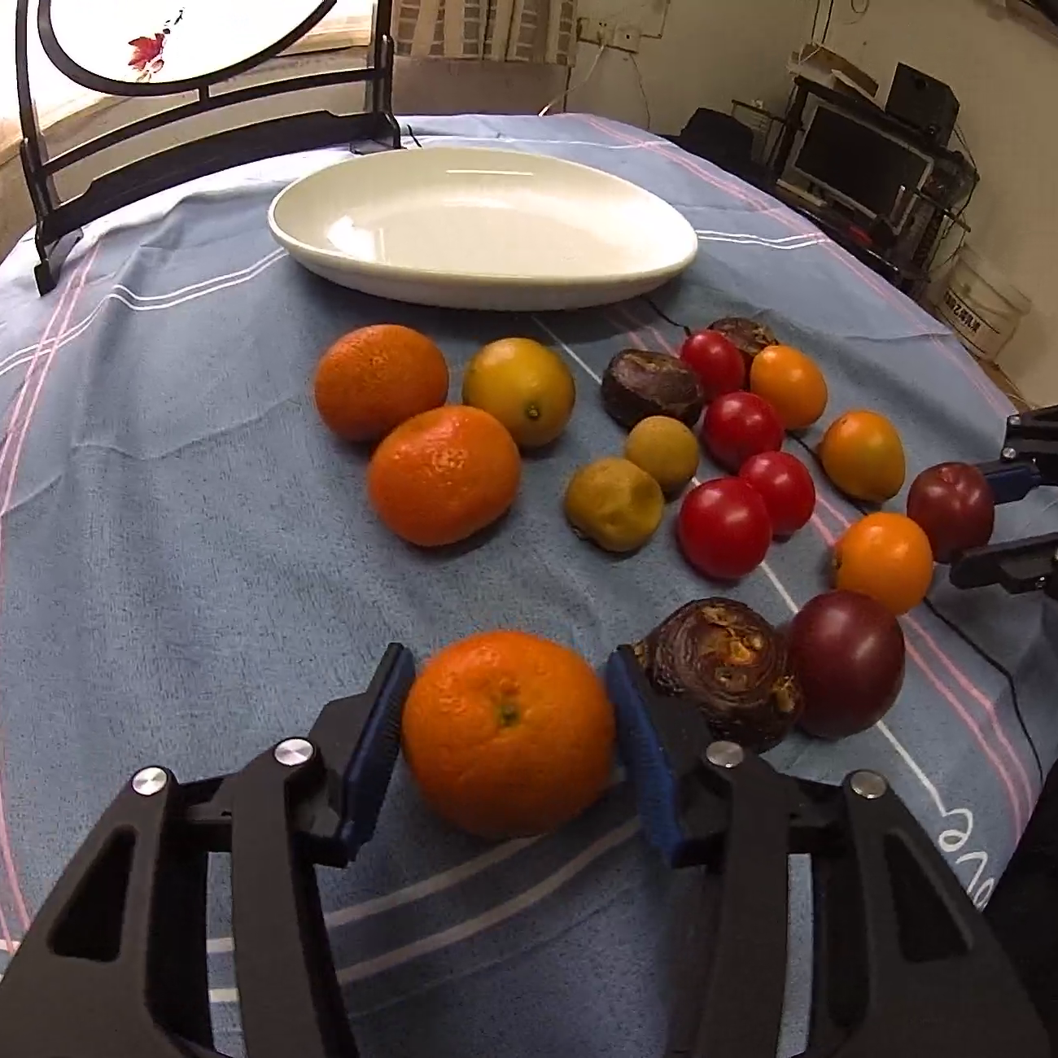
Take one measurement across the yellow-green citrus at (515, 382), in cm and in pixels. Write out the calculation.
Real span ≈ 3.7 cm
Edges: (477, 352), (567, 424)
Apparent span = √((567 - 477)² + (424 - 352)²) = 115 px
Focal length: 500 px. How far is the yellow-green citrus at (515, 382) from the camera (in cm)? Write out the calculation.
Depth = focal length × real span / apparent span = 500 × 3.7 / 115 = 16.1 cm
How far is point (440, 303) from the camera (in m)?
0.19
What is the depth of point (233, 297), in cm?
21.7
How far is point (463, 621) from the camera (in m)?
0.13
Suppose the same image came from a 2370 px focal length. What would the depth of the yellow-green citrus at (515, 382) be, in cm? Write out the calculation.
Depth = focal length × real span / apparent span = 2370 × 3.7 / 115 = 76.3 cm
